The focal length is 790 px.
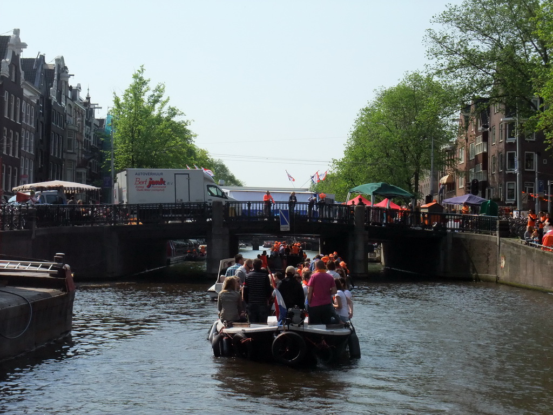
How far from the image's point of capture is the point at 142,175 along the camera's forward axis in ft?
146

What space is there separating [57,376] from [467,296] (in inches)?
823

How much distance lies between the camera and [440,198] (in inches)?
2872

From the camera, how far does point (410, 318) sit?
82.2 feet

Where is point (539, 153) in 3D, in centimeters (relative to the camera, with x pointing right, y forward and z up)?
(2129, 6406, 439)

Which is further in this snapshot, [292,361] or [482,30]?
[482,30]

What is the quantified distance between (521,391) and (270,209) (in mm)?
28525

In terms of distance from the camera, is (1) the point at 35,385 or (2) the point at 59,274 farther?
(2) the point at 59,274

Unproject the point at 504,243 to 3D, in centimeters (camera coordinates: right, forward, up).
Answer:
(1104, 3834, -176)

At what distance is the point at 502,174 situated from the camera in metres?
70.0

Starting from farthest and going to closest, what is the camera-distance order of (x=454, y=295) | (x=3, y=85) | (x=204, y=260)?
(x=204, y=260) > (x=3, y=85) > (x=454, y=295)

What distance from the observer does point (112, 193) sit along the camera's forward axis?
74.4 metres

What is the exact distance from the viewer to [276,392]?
44.6ft

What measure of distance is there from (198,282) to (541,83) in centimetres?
1940

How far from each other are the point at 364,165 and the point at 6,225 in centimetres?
3871

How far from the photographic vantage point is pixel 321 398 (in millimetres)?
13211

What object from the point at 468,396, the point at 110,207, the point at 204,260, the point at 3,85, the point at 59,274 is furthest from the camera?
the point at 204,260

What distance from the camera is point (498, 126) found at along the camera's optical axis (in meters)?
72.0

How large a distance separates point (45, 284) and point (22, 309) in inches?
159

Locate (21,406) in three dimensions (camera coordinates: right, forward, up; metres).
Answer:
(-4.05, 12.59, -3.15)

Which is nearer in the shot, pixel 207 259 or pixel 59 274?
pixel 59 274

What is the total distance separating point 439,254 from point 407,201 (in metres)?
25.7

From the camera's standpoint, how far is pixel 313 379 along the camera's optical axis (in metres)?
14.7
